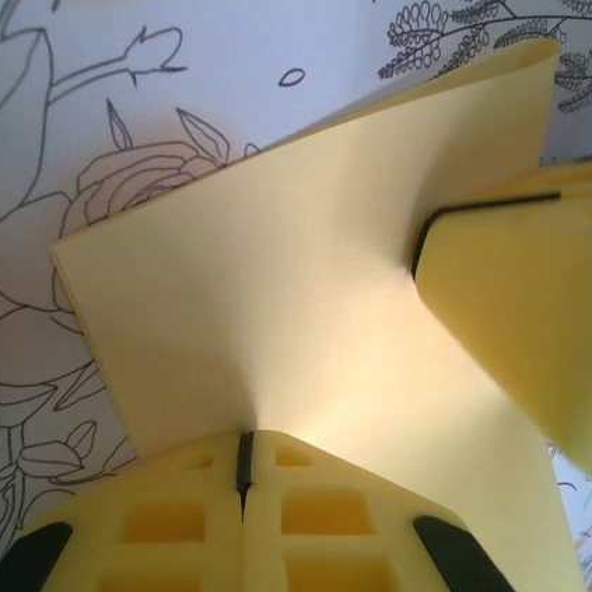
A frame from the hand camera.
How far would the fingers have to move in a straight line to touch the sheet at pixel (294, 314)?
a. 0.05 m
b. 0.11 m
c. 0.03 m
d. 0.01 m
c
